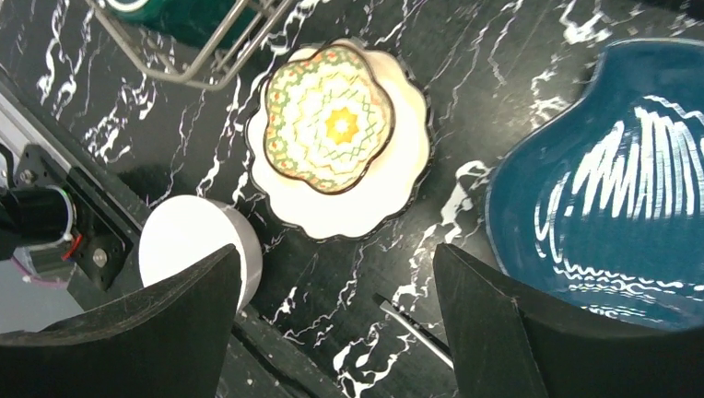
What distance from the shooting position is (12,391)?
0.049 meters

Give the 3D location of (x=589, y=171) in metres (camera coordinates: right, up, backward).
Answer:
(0.144, 0.016, -0.243)

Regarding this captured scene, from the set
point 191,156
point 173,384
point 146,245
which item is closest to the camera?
point 173,384

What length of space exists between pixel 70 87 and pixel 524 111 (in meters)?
0.465

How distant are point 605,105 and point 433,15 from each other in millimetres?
129

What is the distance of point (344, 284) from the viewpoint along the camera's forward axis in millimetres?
324

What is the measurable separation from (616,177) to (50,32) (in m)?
0.568

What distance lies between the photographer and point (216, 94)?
360 millimetres

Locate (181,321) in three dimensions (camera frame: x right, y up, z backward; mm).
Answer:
(-40, -29, -92)

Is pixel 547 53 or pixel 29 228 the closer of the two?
pixel 547 53

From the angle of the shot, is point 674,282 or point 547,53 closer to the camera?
point 674,282

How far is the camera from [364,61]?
258mm

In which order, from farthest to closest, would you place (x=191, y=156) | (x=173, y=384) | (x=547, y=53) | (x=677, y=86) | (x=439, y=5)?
(x=191, y=156), (x=439, y=5), (x=547, y=53), (x=677, y=86), (x=173, y=384)

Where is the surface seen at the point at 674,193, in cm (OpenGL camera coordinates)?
(18.4, 0.3, -23.0)

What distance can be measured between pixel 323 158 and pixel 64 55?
35.4 cm

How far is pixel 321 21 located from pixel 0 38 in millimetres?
443

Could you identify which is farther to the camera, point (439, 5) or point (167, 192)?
point (167, 192)

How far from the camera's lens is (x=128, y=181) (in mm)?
409

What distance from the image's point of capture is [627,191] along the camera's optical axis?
0.779ft

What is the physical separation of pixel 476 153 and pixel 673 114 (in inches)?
4.28

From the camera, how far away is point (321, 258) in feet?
1.082

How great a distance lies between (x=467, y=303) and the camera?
0.110 metres

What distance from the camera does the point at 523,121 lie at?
0.876 ft
